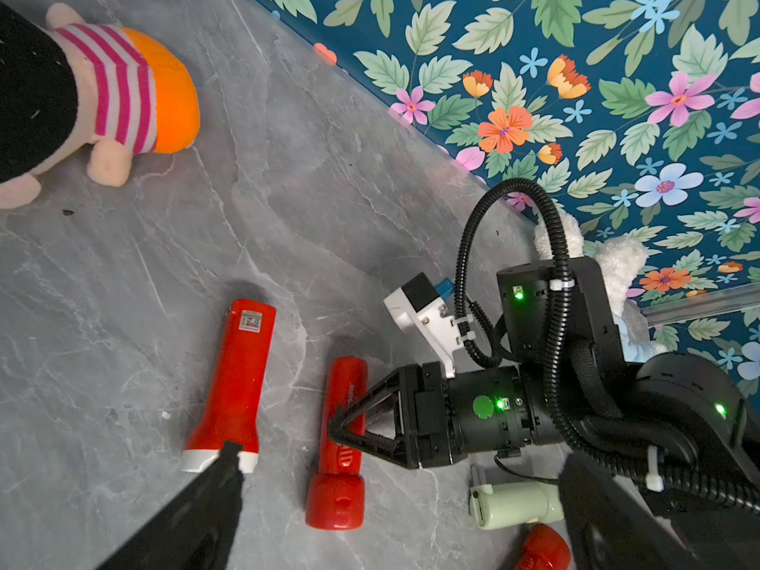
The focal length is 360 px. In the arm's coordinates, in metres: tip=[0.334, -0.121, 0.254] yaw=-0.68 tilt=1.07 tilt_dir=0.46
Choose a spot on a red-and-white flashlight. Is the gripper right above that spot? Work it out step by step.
Red-and-white flashlight: pixel (236, 382)
Spot straight below the gripper: (211, 462)
Offset right in the image ~ -0.001 m
Offset up in the image ~ 0.048 m
Image right, in the arm's axes = (cos(yaw), sin(yaw)) = (cos(-0.68), sin(-0.68)) = (0.778, -0.629)
Image up, in the arm's axes = (-sin(yaw), cos(yaw)) = (0.629, 0.778)
Move = offset right * image right + offset up * image up = -0.001 * (0.778, -0.629) + 0.048 * (0.629, 0.778) = (0.029, 0.038) m
Goal = tip + move = (0.334, -0.121) + (0.029, 0.038) = (0.363, -0.083) m
Distance to move = sqrt(0.029**2 + 0.038**2) = 0.048 m
Lined up (within 0.02 m)? 0.048 >= 0.02, so no
